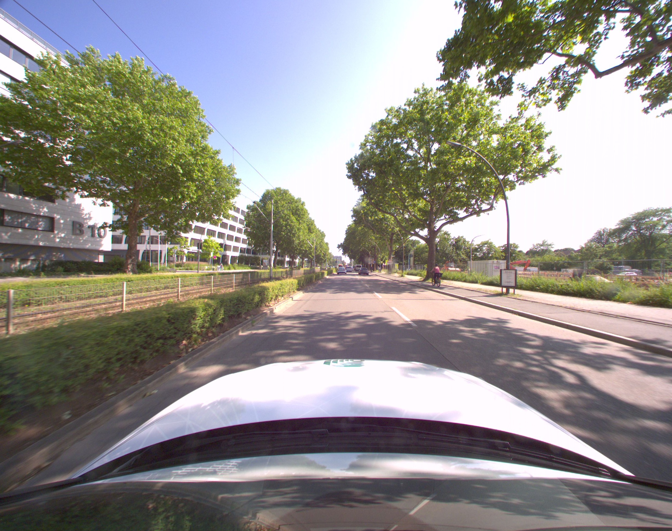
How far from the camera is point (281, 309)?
9.45 meters

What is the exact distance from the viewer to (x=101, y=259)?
34606 millimetres

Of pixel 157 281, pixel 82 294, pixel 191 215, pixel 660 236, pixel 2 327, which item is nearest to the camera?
pixel 2 327

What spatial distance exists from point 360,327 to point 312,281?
49.3 feet

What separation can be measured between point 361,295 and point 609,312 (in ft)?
30.1

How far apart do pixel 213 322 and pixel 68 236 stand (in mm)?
39093

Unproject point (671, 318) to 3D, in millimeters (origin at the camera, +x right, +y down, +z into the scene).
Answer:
(9625, 1559, 7327)

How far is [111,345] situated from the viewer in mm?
2884

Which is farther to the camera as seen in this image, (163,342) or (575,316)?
(575,316)

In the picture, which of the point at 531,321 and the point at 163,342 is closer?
the point at 163,342

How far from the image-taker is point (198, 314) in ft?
15.0

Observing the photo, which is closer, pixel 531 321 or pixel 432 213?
pixel 531 321

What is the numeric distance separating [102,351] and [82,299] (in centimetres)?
965

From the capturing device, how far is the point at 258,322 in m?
7.05

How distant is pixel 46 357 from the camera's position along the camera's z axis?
2.28 meters

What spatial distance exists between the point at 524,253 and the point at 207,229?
94337 mm

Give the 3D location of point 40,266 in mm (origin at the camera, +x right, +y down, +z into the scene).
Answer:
(-26658, 226, 22312)

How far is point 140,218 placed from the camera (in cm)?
2628

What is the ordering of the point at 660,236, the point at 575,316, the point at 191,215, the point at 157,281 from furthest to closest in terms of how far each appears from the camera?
1. the point at 660,236
2. the point at 191,215
3. the point at 157,281
4. the point at 575,316

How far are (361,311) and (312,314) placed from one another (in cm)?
175

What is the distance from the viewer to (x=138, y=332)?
329 cm

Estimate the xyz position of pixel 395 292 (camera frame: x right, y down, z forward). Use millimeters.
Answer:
(3439, 1764, 15876)

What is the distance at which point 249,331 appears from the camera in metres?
6.14
